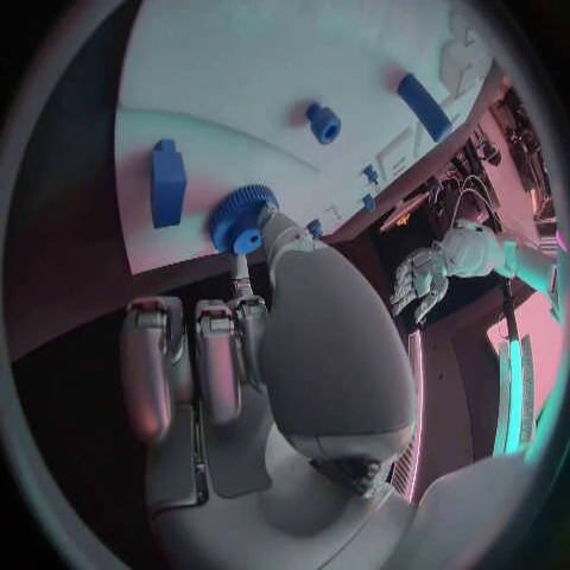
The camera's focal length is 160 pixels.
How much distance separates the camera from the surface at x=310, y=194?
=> It's 16.5 centimetres away.
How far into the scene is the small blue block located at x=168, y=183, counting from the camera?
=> Around 4.6 centimetres.
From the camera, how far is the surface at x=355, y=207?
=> The camera is 29.1 centimetres from the surface at x=355, y=207.
